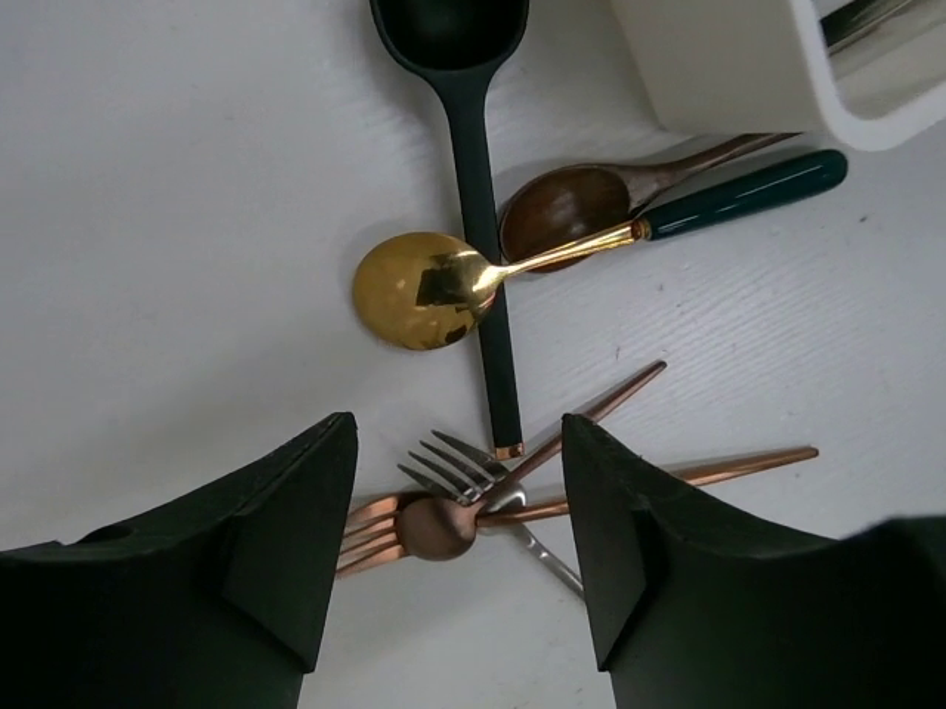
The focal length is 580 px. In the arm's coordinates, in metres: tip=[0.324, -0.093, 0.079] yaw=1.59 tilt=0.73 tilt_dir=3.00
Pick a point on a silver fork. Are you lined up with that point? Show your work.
Silver fork: at (464, 483)
Going straight down, the gripper lands at: (437, 377)
Offset right in the picture ≈ 0.009 m
Offset up in the picture ≈ -0.040 m
Picture right, in the arm's axes = (cos(yaw), sin(yaw)) = (cos(1.59), sin(1.59)) = (-0.019, 1.000)
Picture up, in the arm's axes = (-sin(yaw), cos(yaw)) = (-1.000, -0.019)
Move = offset right × picture right + offset up × picture up = 0.009 × (-0.019, 1.000) + (-0.040) × (-1.000, -0.019) = (0.040, 0.010) m
New position = tip + move = (0.324, -0.093) + (0.040, 0.010) = (0.364, -0.083) m
Length of the move = √(0.040² + 0.010²) = 0.041 m
Lined up (within 0.02 m)? 0.041 ≥ 0.02, so no
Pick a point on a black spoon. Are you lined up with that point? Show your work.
Black spoon: at (451, 43)
Going straight down, the gripper lands at: (437, 377)
Offset right in the picture ≈ 0.005 m
Offset up in the picture ≈ 0.106 m
Picture right, in the arm's axes = (cos(yaw), sin(yaw)) = (cos(1.59), sin(1.59)) = (-0.019, 1.000)
Picture up, in the arm's axes = (-sin(yaw), cos(yaw)) = (-1.000, -0.019)
Move = offset right × picture right + offset up × picture up = 0.005 × (-0.019, 1.000) + 0.106 × (-1.000, -0.019) = (-0.106, 0.003) m
New position = tip + move = (0.324, -0.093) + (-0.106, 0.003) = (0.218, -0.090) m
Length of the move = √((-0.106)² + 0.003²) = 0.106 m
Lined up (within 0.02 m)? 0.106 ≥ 0.02, so no
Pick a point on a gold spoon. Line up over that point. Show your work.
Gold spoon: at (424, 287)
Going straight down, the gripper lands at: (437, 377)
Offset right in the picture ≈ -0.004 m
Offset up in the picture ≈ 0.034 m
Picture right, in the arm's axes = (cos(yaw), sin(yaw)) = (cos(1.59), sin(1.59)) = (-0.019, 1.000)
Picture up, in the arm's axes = (-sin(yaw), cos(yaw)) = (-1.000, -0.019)
Move = offset right × picture right + offset up × picture up = -0.004 × (-0.019, 1.000) + 0.034 × (-1.000, -0.019) = (-0.034, -0.005) m
New position = tip + move = (0.324, -0.093) + (-0.034, -0.005) = (0.290, -0.098) m
Length of the move = √((-0.034)² + (-0.005)²) = 0.034 m
Lined up to begin with (within 0.02 m)? 0.034 ≥ 0.02, so no
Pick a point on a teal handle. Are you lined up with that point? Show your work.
Teal handle: at (800, 177)
Going straight down, the gripper lands at: (437, 377)
Offset right in the picture ≈ 0.128 m
Offset up in the picture ≈ 0.070 m
Picture right, in the arm's axes = (cos(yaw), sin(yaw)) = (cos(1.59), sin(1.59)) = (-0.019, 1.000)
Picture up, in the arm's axes = (-sin(yaw), cos(yaw)) = (-1.000, -0.019)
Move = offset right × picture right + offset up × picture up = 0.128 × (-0.019, 1.000) + 0.070 × (-1.000, -0.019) = (-0.072, 0.127) m
New position = tip + move = (0.324, -0.093) + (-0.072, 0.127) = (0.252, 0.034) m
Length of the move = √((-0.072)² + 0.127²) = 0.146 m
Lined up (within 0.02 m)? 0.146 ≥ 0.02, so no
